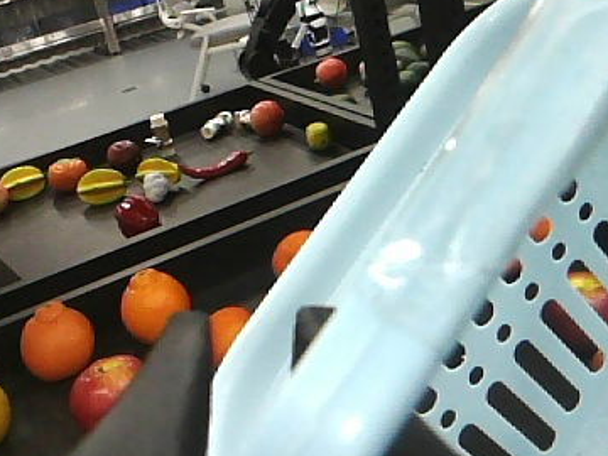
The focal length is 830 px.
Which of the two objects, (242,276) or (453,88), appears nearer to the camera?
(453,88)

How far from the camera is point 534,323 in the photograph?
0.334 m

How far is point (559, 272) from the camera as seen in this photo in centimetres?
31.5

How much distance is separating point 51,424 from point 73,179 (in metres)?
0.842

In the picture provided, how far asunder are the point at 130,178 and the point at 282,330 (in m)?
1.549

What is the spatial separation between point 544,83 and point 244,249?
3.681 feet

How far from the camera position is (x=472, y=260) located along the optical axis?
100mm

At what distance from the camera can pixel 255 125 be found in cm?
178.3

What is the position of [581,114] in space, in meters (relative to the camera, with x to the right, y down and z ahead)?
(0.034, -0.014, 0.103)

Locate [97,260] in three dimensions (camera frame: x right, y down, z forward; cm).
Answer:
(-30.5, 4.9, 123.6)

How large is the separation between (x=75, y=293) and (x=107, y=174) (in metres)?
0.533

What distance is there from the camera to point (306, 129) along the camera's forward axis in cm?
177.5

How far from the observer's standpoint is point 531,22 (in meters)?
0.112

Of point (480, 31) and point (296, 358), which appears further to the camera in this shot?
point (480, 31)

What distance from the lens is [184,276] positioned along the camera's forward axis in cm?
119.0

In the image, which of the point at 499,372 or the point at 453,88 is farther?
the point at 499,372

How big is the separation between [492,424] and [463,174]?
231 millimetres

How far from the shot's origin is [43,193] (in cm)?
179.6

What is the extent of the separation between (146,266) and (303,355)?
1085 millimetres

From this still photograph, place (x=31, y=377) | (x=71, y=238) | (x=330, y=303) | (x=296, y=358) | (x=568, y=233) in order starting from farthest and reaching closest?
1. (x=71, y=238)
2. (x=31, y=377)
3. (x=568, y=233)
4. (x=330, y=303)
5. (x=296, y=358)

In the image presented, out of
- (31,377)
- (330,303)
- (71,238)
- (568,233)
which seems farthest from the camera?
(71,238)

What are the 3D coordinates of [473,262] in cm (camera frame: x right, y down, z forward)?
(2.0, 0.4, 10.0)

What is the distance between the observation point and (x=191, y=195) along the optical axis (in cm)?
158.4
